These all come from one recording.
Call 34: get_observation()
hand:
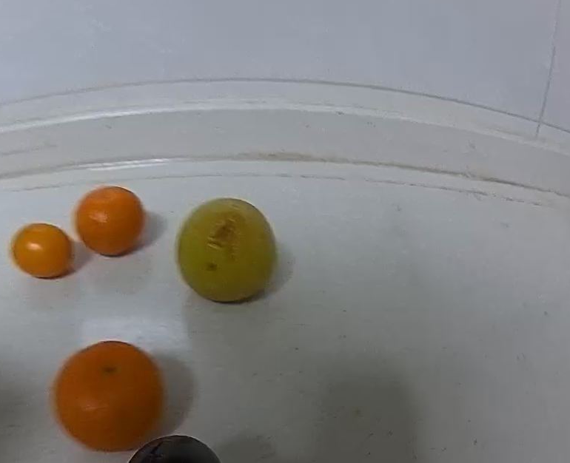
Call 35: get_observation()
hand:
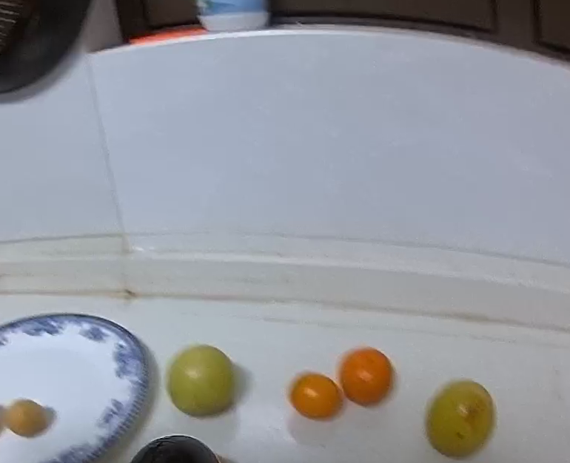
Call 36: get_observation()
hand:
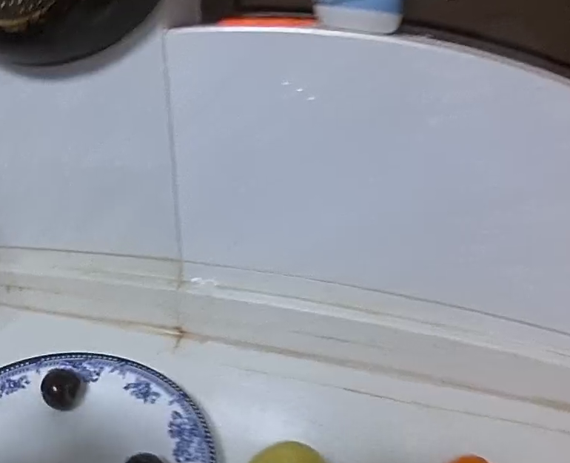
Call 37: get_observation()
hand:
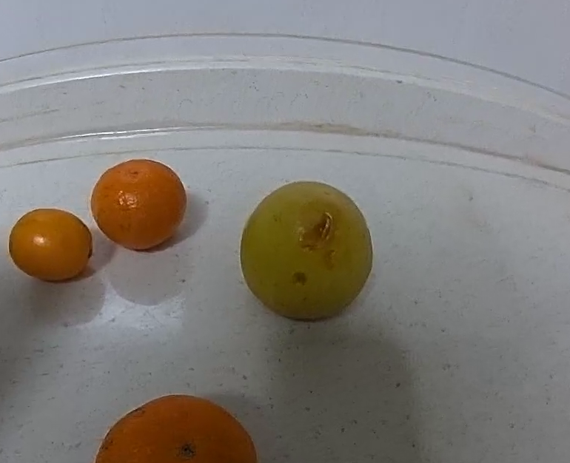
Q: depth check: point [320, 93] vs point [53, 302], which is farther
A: point [320, 93]
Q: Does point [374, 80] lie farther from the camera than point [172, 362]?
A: Yes
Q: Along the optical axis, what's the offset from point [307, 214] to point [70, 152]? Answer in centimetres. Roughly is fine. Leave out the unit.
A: 12
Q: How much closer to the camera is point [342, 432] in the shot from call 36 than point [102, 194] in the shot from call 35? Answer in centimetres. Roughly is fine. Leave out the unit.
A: 13
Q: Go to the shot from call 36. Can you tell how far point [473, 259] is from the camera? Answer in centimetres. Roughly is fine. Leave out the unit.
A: 32
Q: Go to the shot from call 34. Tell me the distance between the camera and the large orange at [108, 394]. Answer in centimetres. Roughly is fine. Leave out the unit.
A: 13
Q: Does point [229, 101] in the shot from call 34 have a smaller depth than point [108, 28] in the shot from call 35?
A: Yes
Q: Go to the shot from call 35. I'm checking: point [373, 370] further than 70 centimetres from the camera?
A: No
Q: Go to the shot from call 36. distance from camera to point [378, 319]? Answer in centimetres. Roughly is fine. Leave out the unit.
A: 34
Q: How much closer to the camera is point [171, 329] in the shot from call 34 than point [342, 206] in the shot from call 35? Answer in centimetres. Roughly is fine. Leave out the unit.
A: 20
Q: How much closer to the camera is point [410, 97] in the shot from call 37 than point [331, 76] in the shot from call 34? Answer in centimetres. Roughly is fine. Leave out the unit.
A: 5
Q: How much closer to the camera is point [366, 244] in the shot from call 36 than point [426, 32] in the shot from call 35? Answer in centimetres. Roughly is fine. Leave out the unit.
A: 6
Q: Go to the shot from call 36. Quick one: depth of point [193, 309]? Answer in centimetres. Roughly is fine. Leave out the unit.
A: 36
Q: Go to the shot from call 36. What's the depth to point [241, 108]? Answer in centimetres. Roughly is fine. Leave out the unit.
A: 31
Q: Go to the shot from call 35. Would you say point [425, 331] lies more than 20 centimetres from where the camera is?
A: Yes
